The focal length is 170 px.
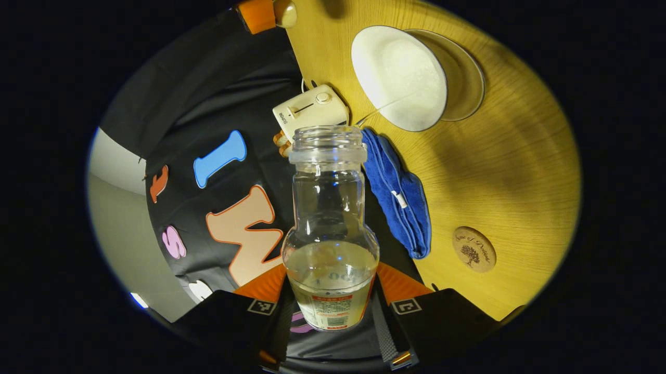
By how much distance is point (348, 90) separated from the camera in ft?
0.840

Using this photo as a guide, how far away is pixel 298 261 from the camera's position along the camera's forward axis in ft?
0.282

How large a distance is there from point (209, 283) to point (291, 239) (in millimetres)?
769

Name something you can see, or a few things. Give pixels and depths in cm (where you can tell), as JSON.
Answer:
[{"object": "clear water bottle", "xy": [329, 218]}, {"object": "glass saucer", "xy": [469, 78]}, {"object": "cup", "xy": [397, 78]}, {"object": "folded blue towel", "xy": [397, 195], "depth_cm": 24.9}, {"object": "round coaster", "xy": [473, 249]}]

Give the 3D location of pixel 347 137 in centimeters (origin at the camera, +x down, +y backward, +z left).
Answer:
(-3.0, -8.0, -0.8)

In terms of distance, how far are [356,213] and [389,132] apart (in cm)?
19.6

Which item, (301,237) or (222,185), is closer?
(301,237)

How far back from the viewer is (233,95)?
412 mm

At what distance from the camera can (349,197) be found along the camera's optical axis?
0.086m

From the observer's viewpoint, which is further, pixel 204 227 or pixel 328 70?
pixel 204 227

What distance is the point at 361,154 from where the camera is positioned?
0.084m

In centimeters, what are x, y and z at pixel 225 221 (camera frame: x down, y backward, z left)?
(11.9, -47.9, 36.5)

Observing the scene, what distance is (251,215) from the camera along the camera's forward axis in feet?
1.579

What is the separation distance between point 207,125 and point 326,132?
0.612 metres

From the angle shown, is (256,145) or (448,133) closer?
(448,133)

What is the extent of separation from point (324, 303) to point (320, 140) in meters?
0.106

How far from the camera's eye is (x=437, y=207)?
203mm

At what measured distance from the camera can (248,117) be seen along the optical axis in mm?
471
